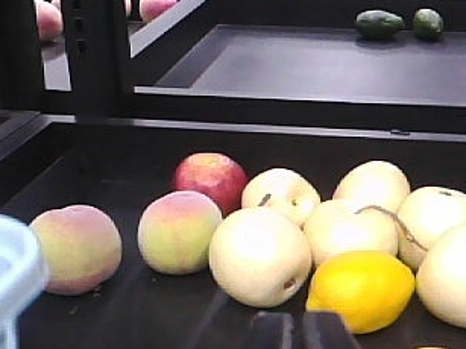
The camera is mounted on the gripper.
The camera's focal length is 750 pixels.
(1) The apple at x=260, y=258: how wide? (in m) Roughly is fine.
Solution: About 0.08 m
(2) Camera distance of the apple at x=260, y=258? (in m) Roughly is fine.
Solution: About 0.60 m
